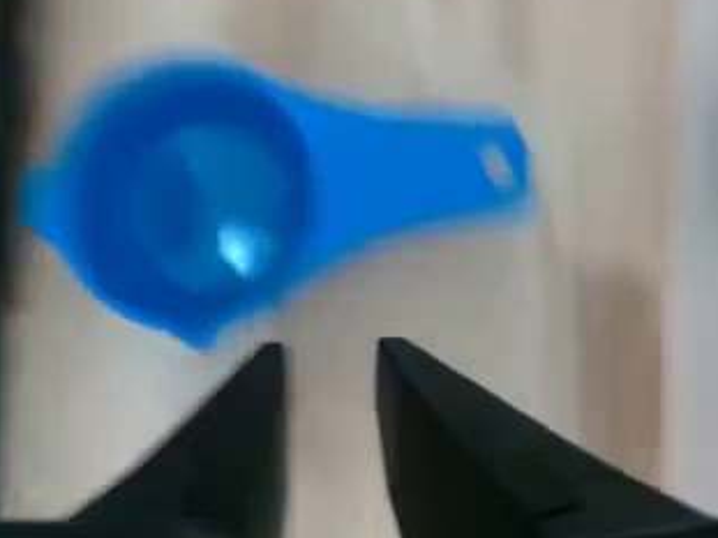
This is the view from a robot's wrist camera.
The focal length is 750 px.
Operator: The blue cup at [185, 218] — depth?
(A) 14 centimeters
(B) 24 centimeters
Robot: B
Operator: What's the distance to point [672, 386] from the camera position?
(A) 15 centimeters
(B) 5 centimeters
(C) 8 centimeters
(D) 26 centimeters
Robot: D
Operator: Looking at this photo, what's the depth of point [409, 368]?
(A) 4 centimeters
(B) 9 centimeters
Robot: B
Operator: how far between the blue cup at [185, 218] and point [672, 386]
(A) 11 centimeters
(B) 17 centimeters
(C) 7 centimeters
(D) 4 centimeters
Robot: B
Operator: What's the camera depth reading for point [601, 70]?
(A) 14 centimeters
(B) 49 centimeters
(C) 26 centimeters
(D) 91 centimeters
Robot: C
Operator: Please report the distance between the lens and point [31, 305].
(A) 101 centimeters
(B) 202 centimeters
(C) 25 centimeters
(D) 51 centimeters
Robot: C
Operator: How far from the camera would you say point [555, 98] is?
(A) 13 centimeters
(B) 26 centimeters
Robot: B
